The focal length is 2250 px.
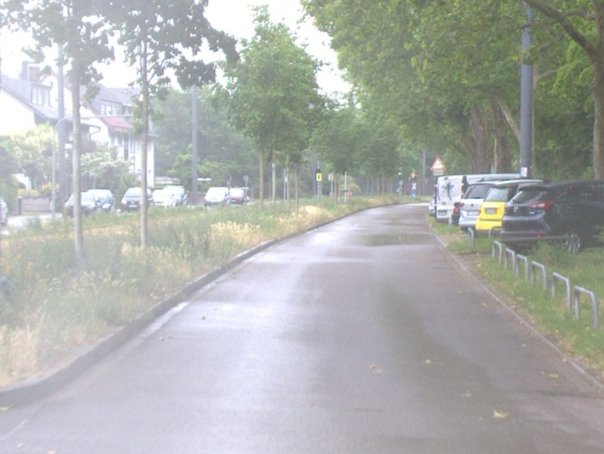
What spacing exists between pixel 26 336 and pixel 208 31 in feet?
62.3

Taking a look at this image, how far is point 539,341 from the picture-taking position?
76.3ft

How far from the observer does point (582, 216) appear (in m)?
43.7

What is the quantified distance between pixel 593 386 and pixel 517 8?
3000 cm

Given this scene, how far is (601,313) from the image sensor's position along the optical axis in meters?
25.8

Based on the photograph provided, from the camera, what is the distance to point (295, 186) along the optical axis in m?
74.4

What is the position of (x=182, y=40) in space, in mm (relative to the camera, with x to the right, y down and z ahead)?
(-1810, -2802, 34086)

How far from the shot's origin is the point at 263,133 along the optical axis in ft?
221

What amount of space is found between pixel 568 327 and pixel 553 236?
1757cm

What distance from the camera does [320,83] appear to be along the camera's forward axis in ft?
224

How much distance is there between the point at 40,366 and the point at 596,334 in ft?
26.2

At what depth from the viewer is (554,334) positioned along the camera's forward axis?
24.8 metres

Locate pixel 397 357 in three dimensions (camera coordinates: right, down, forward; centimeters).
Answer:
(90, 122, 2117)

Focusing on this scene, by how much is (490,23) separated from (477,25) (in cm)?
43

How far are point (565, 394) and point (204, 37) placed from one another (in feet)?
59.4

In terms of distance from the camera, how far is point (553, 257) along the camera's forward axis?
129 ft

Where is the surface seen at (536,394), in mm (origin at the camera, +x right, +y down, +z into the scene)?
(1867, 1326, 17916)

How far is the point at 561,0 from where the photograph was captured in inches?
2039
